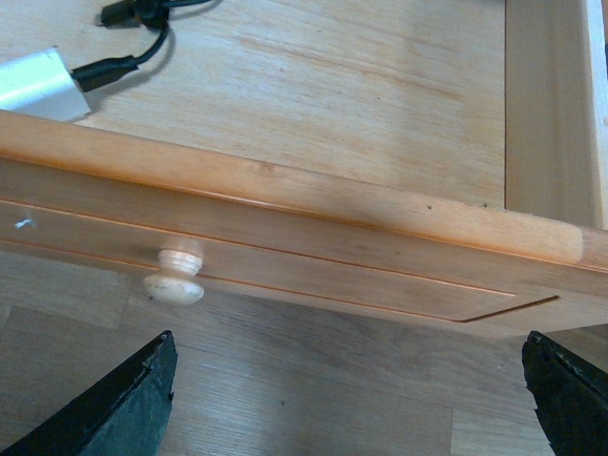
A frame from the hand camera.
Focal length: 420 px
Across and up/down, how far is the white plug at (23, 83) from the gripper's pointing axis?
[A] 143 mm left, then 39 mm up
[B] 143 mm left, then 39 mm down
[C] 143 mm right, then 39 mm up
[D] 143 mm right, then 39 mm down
[A] 143 mm left, then 39 mm up
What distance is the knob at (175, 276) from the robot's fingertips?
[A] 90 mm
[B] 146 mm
[A] 90 mm
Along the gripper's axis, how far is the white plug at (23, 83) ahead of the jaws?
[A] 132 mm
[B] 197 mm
[A] 132 mm
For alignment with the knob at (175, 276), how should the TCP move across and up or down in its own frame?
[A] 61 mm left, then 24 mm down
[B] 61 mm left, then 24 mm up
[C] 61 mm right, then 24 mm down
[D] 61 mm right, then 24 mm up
[A] 61 mm left, then 24 mm down
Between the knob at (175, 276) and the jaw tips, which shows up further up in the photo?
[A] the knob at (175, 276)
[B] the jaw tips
[A] the knob at (175, 276)
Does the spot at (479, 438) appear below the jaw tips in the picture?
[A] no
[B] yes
[B] yes
